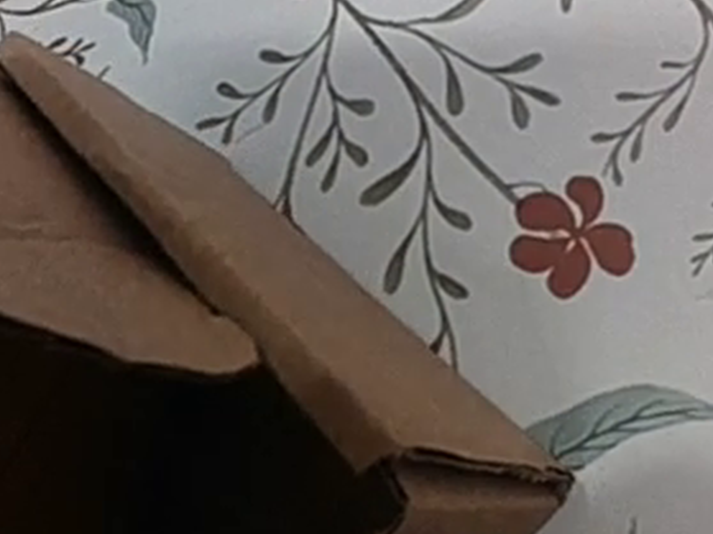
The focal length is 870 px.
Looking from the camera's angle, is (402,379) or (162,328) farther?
(402,379)

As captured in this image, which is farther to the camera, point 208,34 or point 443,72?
point 208,34

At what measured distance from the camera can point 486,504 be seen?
9.1 cm

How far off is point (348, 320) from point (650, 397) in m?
0.04

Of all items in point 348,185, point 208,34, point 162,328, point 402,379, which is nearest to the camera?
point 162,328

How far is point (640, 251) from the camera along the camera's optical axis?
116 mm

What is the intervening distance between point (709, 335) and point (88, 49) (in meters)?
0.15

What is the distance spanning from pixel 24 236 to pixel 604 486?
0.08 metres

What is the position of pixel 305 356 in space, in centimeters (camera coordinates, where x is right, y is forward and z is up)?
(-0.5, 8.4, -0.9)

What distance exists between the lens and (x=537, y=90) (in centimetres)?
13.1

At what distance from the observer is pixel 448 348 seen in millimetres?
127

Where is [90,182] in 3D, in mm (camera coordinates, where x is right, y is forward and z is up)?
(-33, 105, 11)

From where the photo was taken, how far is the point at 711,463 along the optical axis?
10.3 cm

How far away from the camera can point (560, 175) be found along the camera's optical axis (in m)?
0.12

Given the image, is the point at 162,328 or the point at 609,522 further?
the point at 609,522

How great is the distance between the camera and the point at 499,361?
0.12 meters

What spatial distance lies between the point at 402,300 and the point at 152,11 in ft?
0.32

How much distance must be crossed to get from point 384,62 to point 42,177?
0.07 metres

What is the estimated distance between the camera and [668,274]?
113 mm

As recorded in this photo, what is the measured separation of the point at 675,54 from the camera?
120 mm

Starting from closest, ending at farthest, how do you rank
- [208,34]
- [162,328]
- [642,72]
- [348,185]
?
1. [162,328]
2. [642,72]
3. [348,185]
4. [208,34]

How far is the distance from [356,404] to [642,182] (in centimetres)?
6.0

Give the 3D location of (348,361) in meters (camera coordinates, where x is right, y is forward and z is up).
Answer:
(-0.001, 0.091, -0.010)
